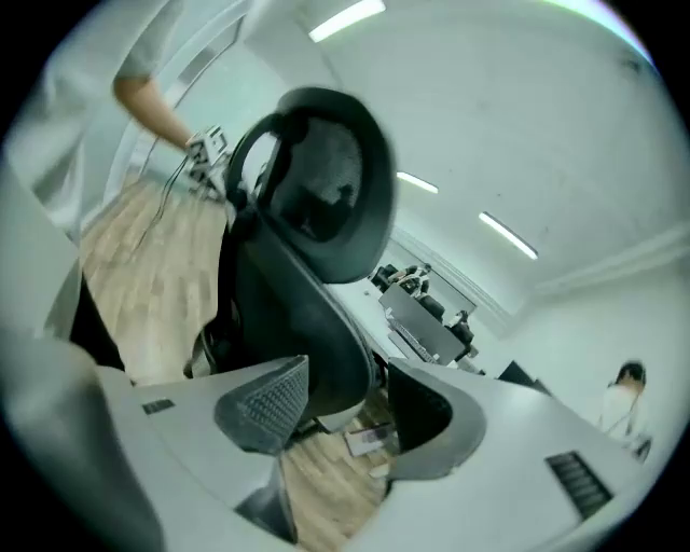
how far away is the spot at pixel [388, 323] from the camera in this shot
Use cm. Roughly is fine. 115 centimeters.
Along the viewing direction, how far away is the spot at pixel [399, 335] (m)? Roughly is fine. 1.05 meters.
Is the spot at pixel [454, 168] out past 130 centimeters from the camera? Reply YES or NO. YES.
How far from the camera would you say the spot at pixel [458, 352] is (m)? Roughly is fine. 1.05 meters.
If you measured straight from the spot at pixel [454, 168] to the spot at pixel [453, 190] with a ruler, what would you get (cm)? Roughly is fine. 67 centimeters.
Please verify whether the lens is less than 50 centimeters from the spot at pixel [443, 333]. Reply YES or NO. NO.
